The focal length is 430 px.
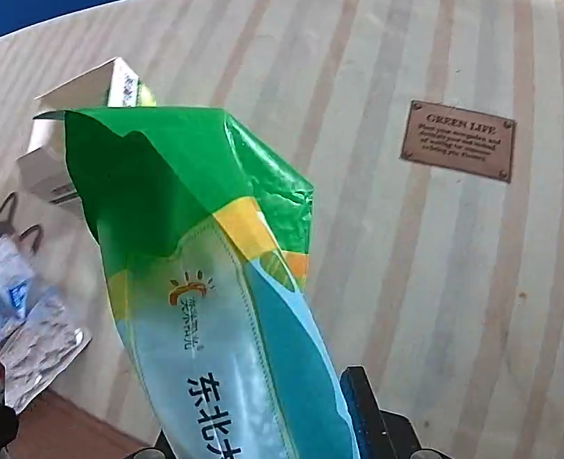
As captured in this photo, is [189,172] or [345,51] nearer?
[189,172]

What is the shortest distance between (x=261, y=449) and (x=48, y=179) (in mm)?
280

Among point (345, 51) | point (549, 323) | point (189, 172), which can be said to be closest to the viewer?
point (189, 172)

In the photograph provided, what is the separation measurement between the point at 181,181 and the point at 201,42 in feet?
1.18

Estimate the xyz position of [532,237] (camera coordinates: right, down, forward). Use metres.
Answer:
(0.163, 0.002, 0.247)

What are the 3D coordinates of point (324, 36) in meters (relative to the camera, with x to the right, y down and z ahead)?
(0.035, -0.166, 0.343)

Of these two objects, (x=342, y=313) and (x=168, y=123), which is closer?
(x=168, y=123)

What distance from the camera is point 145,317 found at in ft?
0.24

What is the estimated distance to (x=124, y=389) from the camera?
0.941 feet

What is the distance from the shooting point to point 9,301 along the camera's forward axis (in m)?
0.32

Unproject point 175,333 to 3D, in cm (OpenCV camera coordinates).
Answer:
(-1.9, 1.8, 7.2)

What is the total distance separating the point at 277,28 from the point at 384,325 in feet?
0.89

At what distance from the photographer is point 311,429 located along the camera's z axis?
71 mm

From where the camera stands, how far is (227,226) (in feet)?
0.24

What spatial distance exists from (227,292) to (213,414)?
22 mm

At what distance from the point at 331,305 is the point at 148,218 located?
0.678ft

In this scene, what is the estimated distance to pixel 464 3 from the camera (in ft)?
1.04

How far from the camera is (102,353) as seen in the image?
301 mm

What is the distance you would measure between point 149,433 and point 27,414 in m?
0.14

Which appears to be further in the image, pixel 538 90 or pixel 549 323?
pixel 538 90

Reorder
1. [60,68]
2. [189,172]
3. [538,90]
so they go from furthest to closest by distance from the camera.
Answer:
[60,68] → [538,90] → [189,172]

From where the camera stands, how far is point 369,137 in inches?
11.78

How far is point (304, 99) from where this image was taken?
325mm
